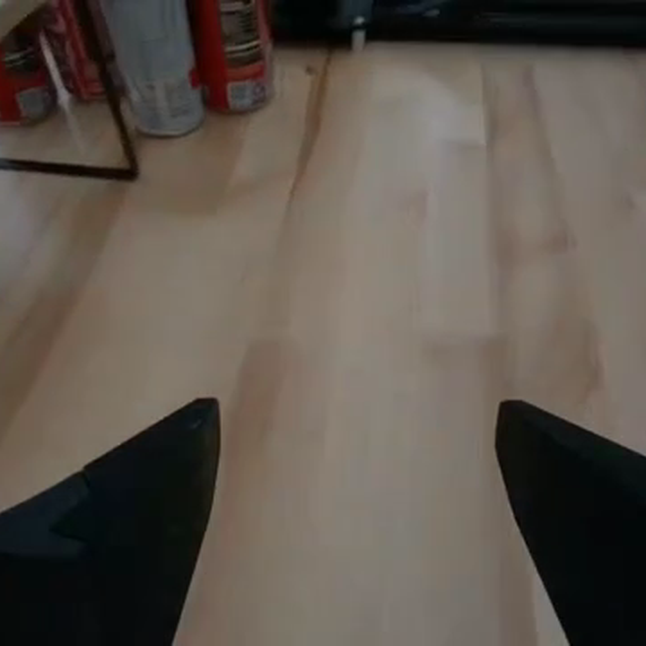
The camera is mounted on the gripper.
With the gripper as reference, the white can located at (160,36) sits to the left.
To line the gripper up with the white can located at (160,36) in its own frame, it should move 11.5 centimetres left and 10.9 centimetres up.
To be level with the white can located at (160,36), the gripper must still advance 34.6 centimetres.
